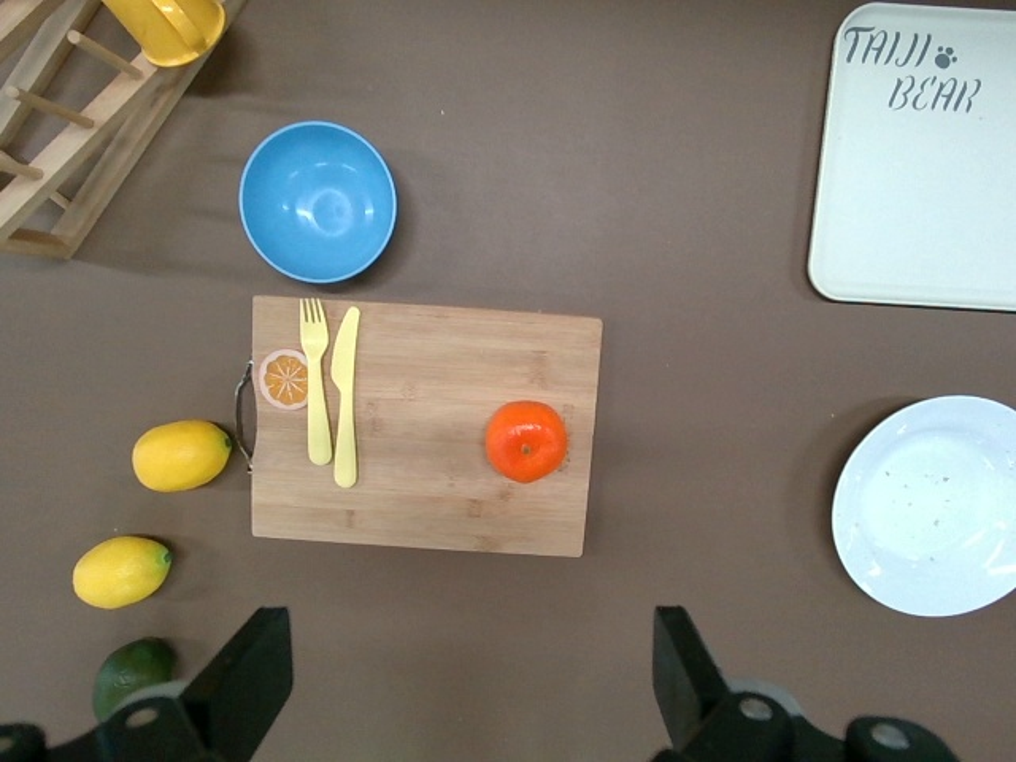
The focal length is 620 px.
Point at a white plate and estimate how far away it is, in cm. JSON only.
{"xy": [926, 491], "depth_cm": 61.7}
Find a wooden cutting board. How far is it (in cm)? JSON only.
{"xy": [435, 365], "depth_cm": 58.3}
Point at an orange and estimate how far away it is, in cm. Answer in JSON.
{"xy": [527, 437], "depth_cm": 53.5}
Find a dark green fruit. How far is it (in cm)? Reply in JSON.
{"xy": [138, 665], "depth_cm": 58.1}
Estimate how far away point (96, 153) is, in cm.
55.1
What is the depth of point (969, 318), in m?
0.594
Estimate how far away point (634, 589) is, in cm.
62.7
